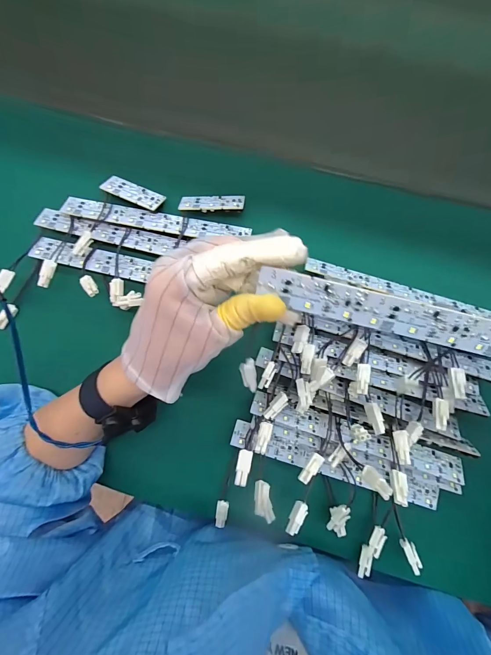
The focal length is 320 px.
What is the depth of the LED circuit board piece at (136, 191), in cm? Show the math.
Opposite edges: (104, 181), (161, 205)
True size ≈ 6.3 cm
Size in the image = √((161 - 104)² + (205 - 181)²) = 62 px
Distance = focal length · true size / size in the image = 320 · 6.3 / 62 = 32.5 cm
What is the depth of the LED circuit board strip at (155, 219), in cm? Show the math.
Opposite edges: (62, 205), (244, 236)
True size ≈ 18.6 cm
Size in the image = √((244 - 62)² + (236 - 205)²) = 185 px
Distance = focal length · true size / size in the image = 320 · 18.6 / 185 = 32.2 cm
